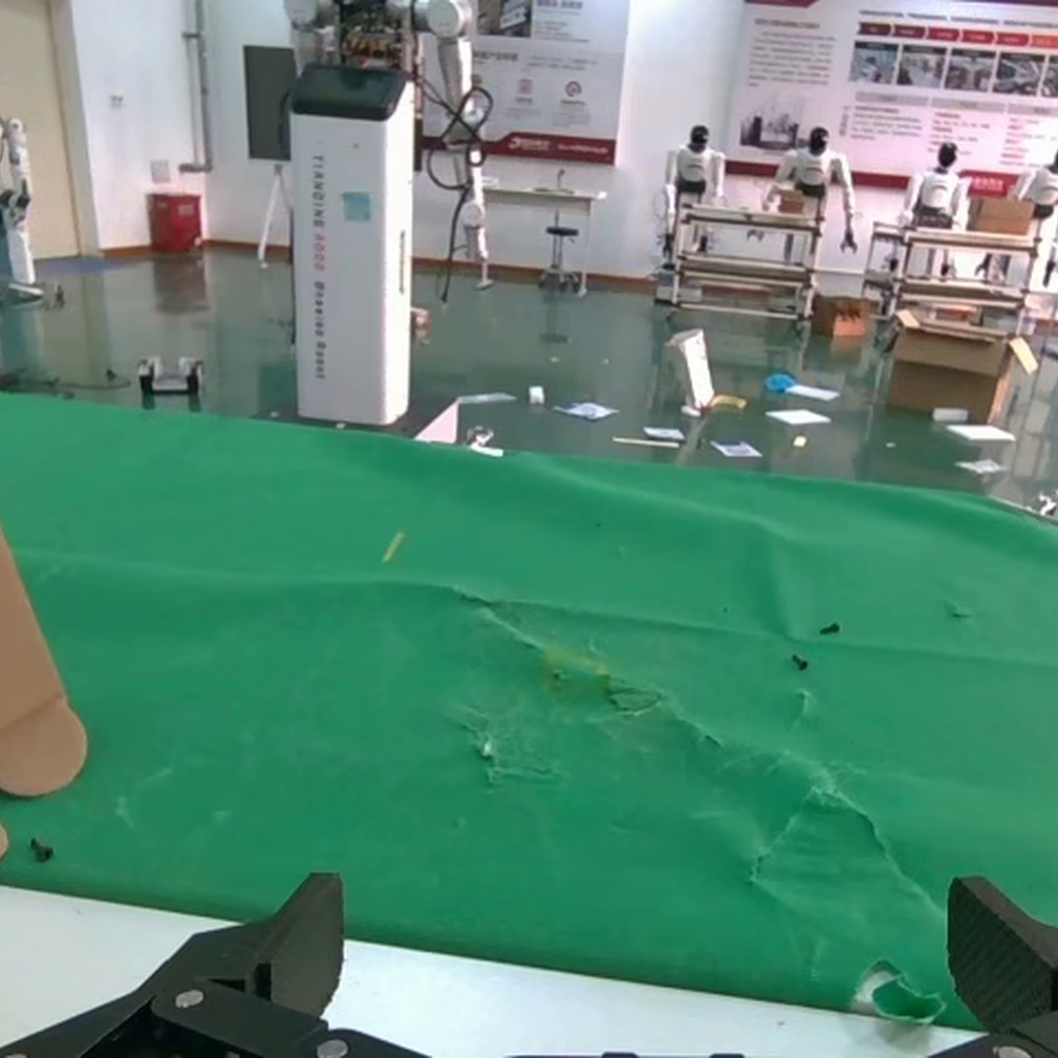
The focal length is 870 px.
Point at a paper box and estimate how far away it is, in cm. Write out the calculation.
Pixel: (840, 318)
Endpoints: (814, 316), (869, 316)
Span in pixels = 869 - 814 = 55 px
Physical span ~ 41.2 cm
Depth = focal length * physical span / span in pixels = 870 * 41.2 / 55 = 651.7 cm
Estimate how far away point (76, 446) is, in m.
0.75
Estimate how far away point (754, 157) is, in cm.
653.9
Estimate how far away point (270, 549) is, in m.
0.59
